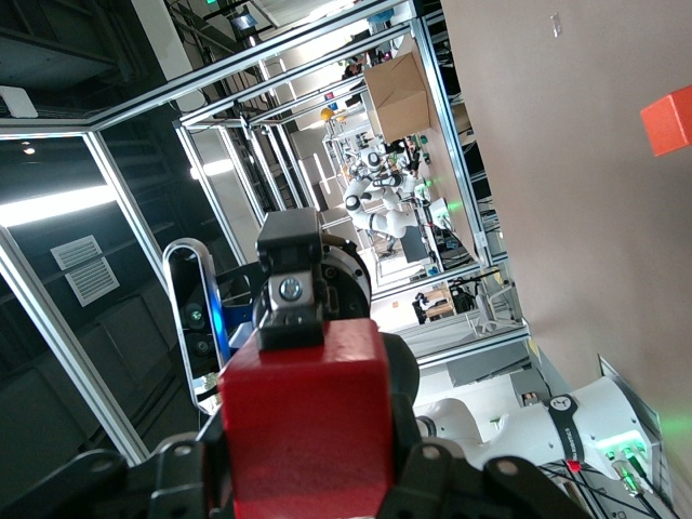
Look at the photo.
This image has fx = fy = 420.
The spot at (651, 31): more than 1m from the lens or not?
no

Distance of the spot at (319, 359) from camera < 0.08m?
no

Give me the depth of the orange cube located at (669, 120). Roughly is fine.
0.37m

